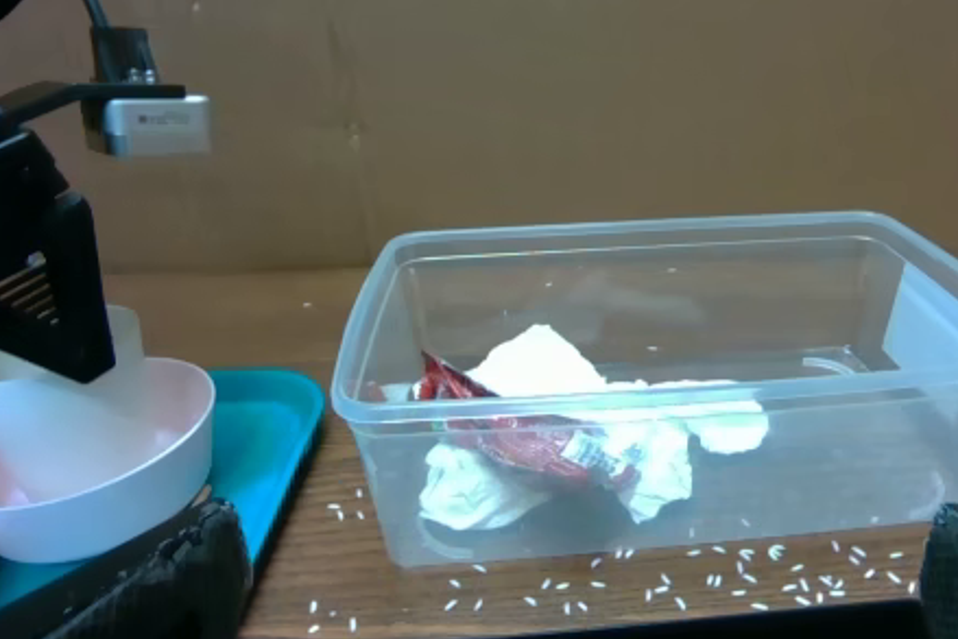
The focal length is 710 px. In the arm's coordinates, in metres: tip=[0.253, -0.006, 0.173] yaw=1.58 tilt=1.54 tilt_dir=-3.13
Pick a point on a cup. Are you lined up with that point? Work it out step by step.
Cup: pixel (70, 435)
Spot straight below the gripper: below the picture
Gap right in the picture: about -0.237 m
Gap up in the picture: about 0.186 m
Picture right, in the arm's axes = (cos(yaw), sin(yaw)) = (cos(1.58), sin(1.58)) = (-0.009, 1.000)
Picture up, in the arm's axes = (-sin(yaw), cos(yaw)) = (-1.000, -0.009)
Move = gap right * picture right + gap up * picture up = -0.237 * (-0.009, 1.000) + 0.186 * (-1.000, -0.009) = (-0.184, -0.239) m
New position = tip + move = (0.253, -0.006) + (-0.184, -0.239) = (0.069, -0.245) m
Length of the move = sqrt((-0.184)^2 + (-0.239)^2) = 0.302 m
Lined up (within 0.02 m)? 0.302 >= 0.02, so no
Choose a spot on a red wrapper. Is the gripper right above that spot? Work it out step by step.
Red wrapper: pixel (546, 445)
Spot straight below the gripper: below the picture
Gap right in the picture: about -0.016 m
Gap up in the picture: about 0.164 m
Picture right, in the arm's axes = (cos(yaw), sin(yaw)) = (cos(1.58), sin(1.58)) = (-0.009, 1.000)
Picture up, in the arm's axes = (-sin(yaw), cos(yaw)) = (-1.000, -0.009)
Move = gap right * picture right + gap up * picture up = -0.016 * (-0.009, 1.000) + 0.164 * (-1.000, -0.009) = (-0.164, -0.017) m
New position = tip + move = (0.253, -0.006) + (-0.164, -0.017) = (0.089, -0.023) m
Length of the move = sqrt((-0.164)^2 + (-0.017)^2) = 0.165 m
Lined up (within 0.02 m)? 0.165 >= 0.02, so no
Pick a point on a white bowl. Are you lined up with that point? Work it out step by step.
White bowl: pixel (60, 531)
Spot straight below the gripper: below the picture
Gap right in the picture: about -0.226 m
Gap up in the picture: about 0.150 m
Picture right, in the arm's axes = (cos(yaw), sin(yaw)) = (cos(1.58), sin(1.58)) = (-0.009, 1.000)
Picture up, in the arm's axes = (-sin(yaw), cos(yaw)) = (-1.000, -0.009)
Move = gap right * picture right + gap up * picture up = -0.226 * (-0.009, 1.000) + 0.150 * (-1.000, -0.009) = (-0.148, -0.227) m
New position = tip + move = (0.253, -0.006) + (-0.148, -0.227) = (0.105, -0.233) m
Length of the move = sqrt((-0.148)^2 + (-0.227)^2) = 0.271 m
Lined up (within 0.02 m)? 0.271 >= 0.02, so no
